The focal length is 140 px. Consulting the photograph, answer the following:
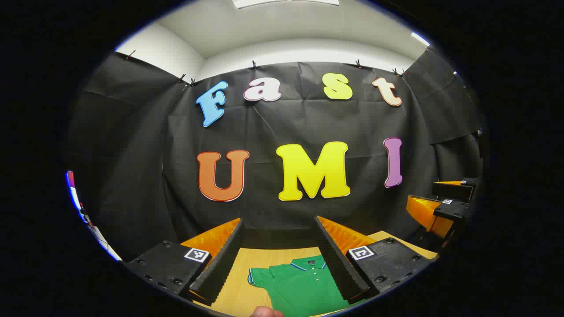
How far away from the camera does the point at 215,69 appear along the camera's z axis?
0.919m

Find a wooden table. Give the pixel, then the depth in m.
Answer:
[273,255], 0.545 m

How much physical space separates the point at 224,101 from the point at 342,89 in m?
0.750

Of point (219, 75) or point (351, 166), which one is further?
point (219, 75)

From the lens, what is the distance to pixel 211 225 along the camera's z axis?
0.615 meters

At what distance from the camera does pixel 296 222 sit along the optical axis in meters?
0.599

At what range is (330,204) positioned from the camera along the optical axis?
1.980 feet

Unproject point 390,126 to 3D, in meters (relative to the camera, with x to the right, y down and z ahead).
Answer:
(0.627, -0.221, 0.601)

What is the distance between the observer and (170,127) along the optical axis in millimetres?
691

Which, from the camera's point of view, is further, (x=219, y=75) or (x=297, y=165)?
(x=219, y=75)

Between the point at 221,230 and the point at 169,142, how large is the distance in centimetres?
86.9

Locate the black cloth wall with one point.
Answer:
(308, 127)

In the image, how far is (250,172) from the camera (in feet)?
2.161

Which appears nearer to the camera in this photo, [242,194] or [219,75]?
[242,194]

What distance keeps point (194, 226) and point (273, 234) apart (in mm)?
468

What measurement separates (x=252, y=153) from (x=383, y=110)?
81.7cm

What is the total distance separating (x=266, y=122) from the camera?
0.710 meters

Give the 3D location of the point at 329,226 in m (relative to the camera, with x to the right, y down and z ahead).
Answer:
(0.049, 0.074, 0.121)

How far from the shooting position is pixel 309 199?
61.0 centimetres

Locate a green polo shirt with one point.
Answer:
(299, 284)
